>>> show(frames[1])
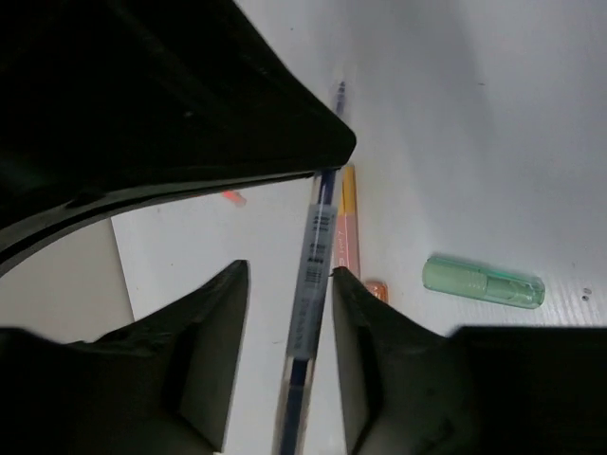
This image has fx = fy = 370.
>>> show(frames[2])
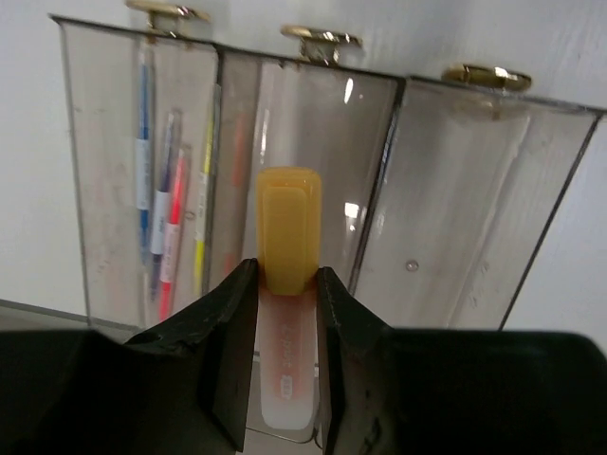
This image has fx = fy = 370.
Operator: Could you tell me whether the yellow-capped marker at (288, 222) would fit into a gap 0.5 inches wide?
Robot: no
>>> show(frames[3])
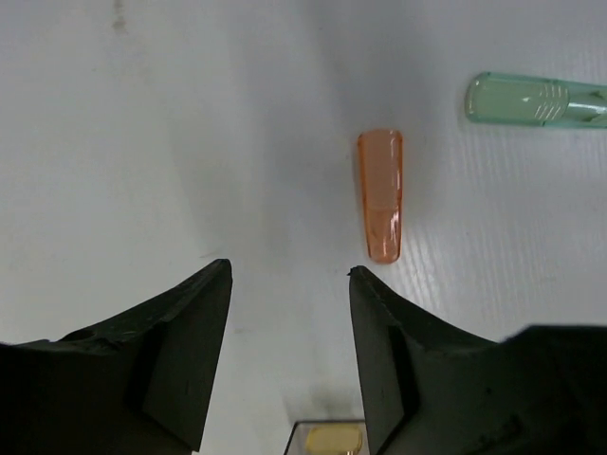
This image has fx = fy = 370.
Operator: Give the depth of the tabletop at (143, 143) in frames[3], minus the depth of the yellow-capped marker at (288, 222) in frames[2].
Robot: 5.2 inches
